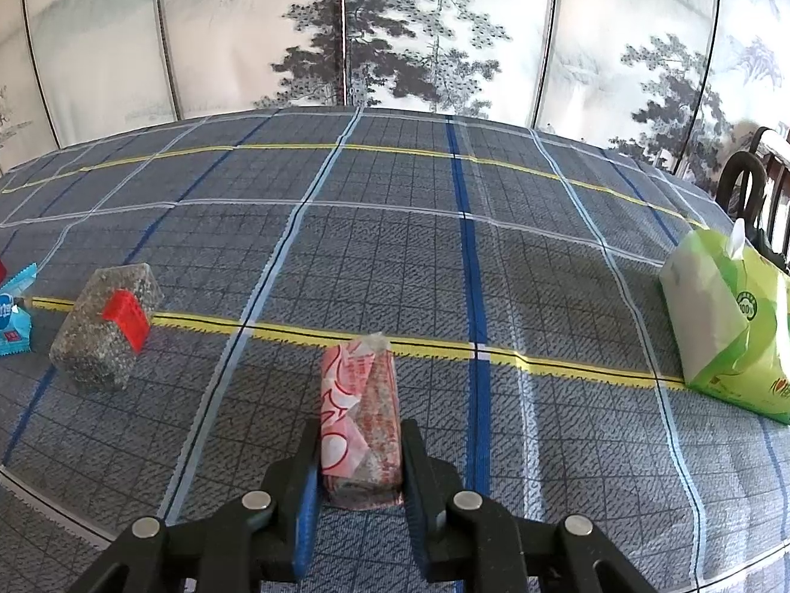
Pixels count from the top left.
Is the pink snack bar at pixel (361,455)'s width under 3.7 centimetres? Yes.
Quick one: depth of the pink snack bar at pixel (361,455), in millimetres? The camera is 96 millimetres from the pink snack bar at pixel (361,455).
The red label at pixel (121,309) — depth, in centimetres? About 14.0 centimetres from the camera.
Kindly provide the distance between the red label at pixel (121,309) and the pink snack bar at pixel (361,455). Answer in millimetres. I get 123 millimetres.
